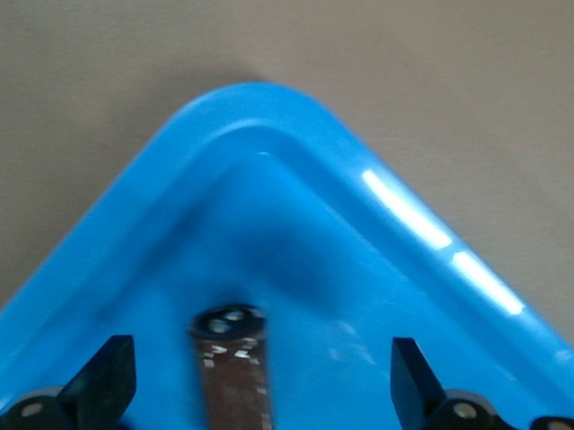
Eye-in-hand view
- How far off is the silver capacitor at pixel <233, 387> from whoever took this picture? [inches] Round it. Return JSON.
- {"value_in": 6}
